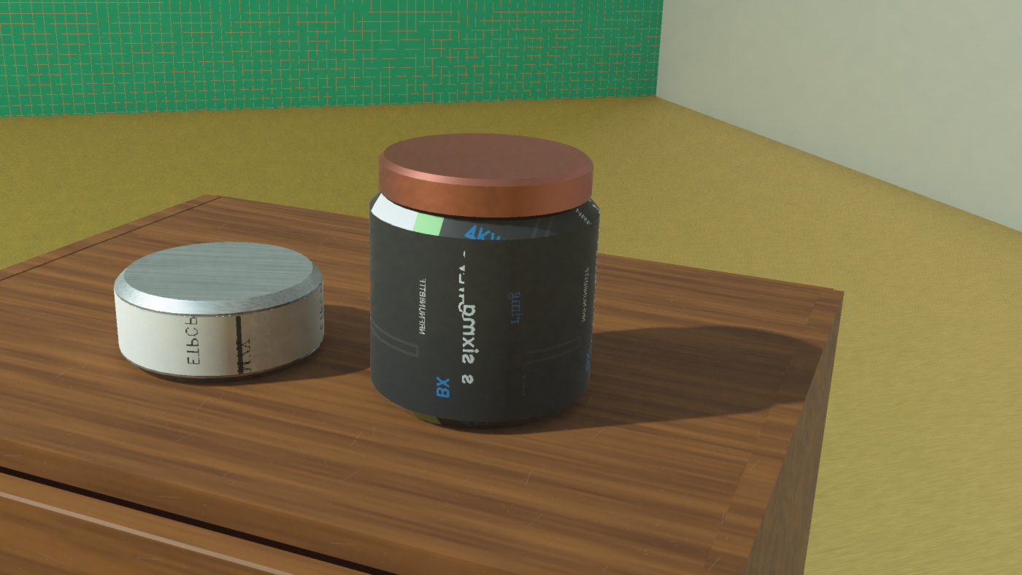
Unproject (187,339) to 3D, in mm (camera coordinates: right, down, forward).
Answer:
(-126, 20, 433)

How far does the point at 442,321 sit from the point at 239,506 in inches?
3.68

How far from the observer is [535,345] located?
1.317 feet

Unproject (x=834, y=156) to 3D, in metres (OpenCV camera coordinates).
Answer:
(0.876, -0.354, 3.007)

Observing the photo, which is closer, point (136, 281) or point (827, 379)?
point (136, 281)

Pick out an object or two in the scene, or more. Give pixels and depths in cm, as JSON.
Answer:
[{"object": "jar", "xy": [482, 278], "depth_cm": 38.8}]

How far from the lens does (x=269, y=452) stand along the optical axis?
1.283ft

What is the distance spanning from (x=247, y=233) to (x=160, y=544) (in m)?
0.298

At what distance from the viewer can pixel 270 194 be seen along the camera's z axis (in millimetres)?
2501

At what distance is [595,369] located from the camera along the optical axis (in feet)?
1.541

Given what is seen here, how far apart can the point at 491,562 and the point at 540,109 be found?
332.7cm

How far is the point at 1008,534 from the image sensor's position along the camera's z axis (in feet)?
4.092

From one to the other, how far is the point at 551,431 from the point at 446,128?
2895mm

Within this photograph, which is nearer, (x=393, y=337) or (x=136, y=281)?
(x=393, y=337)

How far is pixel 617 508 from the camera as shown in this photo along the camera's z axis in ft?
1.192

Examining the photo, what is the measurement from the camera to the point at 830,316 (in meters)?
0.539

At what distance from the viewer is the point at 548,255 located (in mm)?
392
